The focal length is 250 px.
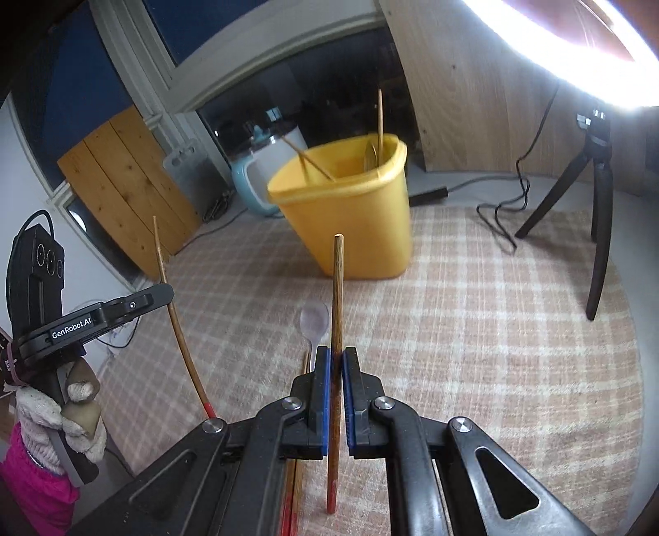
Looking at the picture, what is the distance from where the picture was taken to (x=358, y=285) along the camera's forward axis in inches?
12.45

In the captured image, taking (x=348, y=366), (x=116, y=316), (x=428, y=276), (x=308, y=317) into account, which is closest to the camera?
(x=348, y=366)

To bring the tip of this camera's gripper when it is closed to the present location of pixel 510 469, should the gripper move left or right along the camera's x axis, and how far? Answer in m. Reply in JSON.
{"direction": "right", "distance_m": 0.047}

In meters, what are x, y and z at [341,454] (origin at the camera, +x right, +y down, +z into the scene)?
(0.009, 0.152, 0.195)

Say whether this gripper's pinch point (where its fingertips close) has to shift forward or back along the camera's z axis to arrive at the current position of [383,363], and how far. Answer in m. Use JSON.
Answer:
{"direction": "forward", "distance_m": 0.112}

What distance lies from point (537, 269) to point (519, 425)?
0.18m

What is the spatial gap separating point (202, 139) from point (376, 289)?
2.385 feet

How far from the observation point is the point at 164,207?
566 mm

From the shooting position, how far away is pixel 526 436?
0.14 meters

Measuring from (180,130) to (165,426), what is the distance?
0.78 metres

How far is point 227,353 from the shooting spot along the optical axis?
0.32 metres

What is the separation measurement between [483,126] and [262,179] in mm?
439

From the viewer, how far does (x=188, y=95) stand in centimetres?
46.1

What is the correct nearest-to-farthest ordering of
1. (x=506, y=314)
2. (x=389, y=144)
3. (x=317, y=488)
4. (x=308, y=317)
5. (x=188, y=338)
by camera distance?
1. (x=317, y=488)
2. (x=506, y=314)
3. (x=389, y=144)
4. (x=308, y=317)
5. (x=188, y=338)

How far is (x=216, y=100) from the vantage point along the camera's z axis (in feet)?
1.74

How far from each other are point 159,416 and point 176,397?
4.8 cm

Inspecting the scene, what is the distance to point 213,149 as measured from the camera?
660 mm

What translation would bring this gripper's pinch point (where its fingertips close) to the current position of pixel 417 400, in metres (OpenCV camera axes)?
(0.077, 0.066, 0.076)

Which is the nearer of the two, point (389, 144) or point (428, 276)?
point (389, 144)

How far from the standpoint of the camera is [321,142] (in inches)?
23.39

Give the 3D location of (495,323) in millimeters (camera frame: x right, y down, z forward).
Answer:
(168, 37, 219)

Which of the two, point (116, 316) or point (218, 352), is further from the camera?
point (218, 352)

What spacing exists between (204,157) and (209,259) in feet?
1.33

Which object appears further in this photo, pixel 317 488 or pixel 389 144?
pixel 389 144

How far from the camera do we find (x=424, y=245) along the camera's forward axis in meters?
0.32

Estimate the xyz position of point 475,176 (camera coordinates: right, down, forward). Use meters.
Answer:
(0.269, -0.206, 0.386)

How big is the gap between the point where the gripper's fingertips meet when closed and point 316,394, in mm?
43
